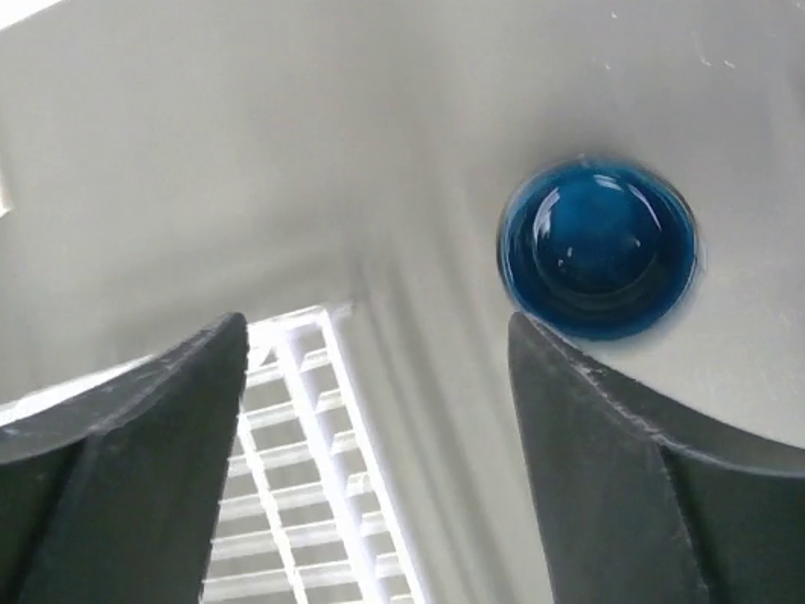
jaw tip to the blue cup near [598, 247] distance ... 0.239 metres
